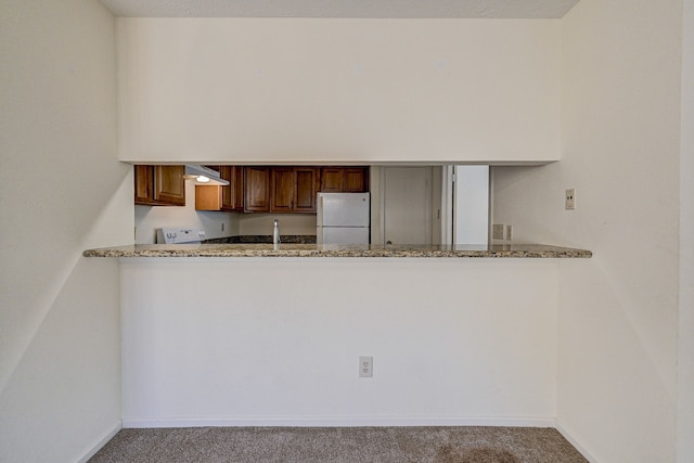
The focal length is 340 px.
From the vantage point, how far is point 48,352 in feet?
4.69

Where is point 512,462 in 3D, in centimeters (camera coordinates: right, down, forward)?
(81, 112, 167)

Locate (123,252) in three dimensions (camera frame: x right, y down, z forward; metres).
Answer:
(-1.07, 0.10, 1.63)

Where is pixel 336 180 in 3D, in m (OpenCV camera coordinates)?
(-0.13, -0.65, 4.39)

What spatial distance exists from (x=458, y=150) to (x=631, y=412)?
1.40 meters

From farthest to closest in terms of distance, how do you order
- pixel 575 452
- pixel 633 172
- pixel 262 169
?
1. pixel 262 169
2. pixel 575 452
3. pixel 633 172

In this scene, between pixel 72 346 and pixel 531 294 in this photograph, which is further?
pixel 531 294

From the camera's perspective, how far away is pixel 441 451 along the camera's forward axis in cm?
174

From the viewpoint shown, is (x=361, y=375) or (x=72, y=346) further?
(x=361, y=375)

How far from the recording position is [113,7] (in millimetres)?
1750

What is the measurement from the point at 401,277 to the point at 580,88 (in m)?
1.31

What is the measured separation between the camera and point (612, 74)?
1.50 meters

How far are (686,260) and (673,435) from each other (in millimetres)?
629

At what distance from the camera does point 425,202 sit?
3.84 m

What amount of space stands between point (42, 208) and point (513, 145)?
224 cm

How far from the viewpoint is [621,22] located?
56.9 inches

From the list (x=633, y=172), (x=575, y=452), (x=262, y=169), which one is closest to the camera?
(x=633, y=172)

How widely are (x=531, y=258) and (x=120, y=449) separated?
2391 mm

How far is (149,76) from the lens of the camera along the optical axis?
6.09 feet

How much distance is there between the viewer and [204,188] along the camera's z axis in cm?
372

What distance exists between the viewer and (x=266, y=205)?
4.49m

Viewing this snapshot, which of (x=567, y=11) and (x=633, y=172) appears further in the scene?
(x=567, y=11)

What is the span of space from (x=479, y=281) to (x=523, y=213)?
64 centimetres
